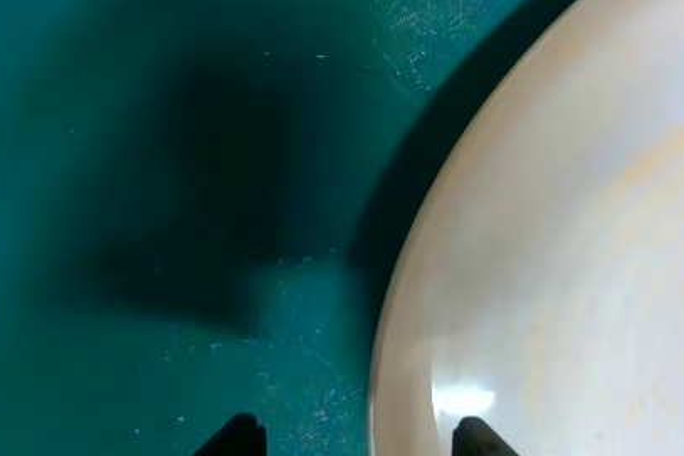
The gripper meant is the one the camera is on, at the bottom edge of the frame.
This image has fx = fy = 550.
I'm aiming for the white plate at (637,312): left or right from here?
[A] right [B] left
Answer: [A] right
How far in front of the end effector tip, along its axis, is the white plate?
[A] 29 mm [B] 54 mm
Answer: [A] 29 mm
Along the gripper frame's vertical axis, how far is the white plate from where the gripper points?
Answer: Up 8 mm
